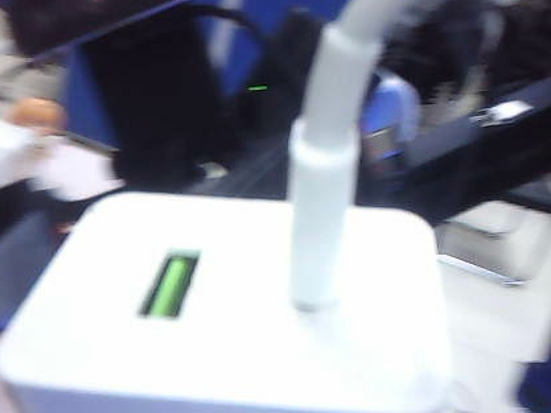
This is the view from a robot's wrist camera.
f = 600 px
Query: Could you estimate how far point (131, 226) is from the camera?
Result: 7.5 cm
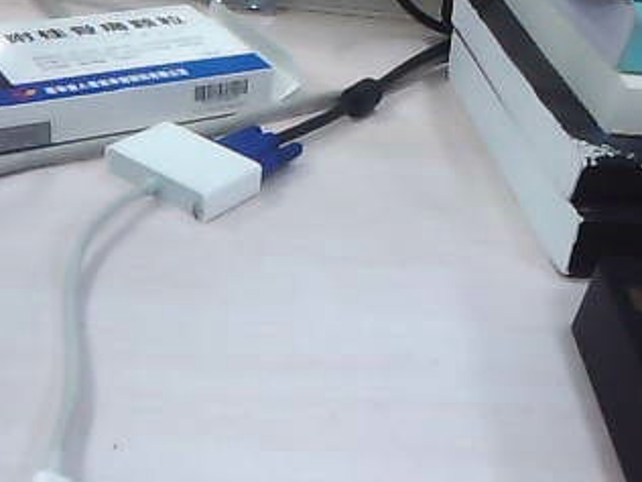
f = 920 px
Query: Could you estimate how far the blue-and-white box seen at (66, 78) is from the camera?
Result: 44.6 cm
